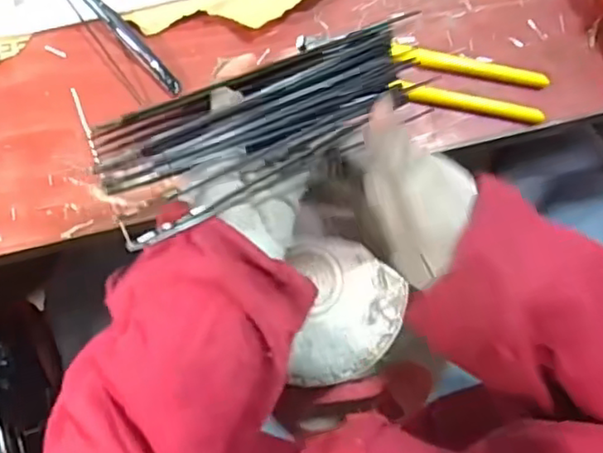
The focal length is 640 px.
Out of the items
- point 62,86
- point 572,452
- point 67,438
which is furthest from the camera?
point 62,86

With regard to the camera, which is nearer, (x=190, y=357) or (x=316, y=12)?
(x=190, y=357)

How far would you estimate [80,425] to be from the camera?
35.1 cm

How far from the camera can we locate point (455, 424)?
540 millimetres

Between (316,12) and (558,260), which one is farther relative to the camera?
(316,12)

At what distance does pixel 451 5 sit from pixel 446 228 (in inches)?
10.27

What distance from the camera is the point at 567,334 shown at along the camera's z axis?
351 mm

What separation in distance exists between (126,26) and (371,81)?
0.775 ft

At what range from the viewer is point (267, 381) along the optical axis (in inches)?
14.72

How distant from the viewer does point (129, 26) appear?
1.669 feet

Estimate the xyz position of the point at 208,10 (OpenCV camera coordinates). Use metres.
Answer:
(-0.077, -0.178, 0.510)

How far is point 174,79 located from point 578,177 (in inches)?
16.81

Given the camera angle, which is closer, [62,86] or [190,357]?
[190,357]

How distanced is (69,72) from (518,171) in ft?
2.056

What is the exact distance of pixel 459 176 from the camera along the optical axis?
36.4 centimetres

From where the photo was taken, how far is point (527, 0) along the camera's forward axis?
0.532 meters

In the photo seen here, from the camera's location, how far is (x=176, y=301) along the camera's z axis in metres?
0.336

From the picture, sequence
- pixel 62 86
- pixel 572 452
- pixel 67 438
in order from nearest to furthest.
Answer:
pixel 572 452 → pixel 67 438 → pixel 62 86

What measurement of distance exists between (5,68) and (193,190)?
269 mm

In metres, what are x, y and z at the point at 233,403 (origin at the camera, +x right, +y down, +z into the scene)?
(-0.038, 0.094, 0.365)

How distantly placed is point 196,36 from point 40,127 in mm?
148

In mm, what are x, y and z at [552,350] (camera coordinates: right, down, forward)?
(131, 63, 364)

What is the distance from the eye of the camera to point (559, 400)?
1.251 feet
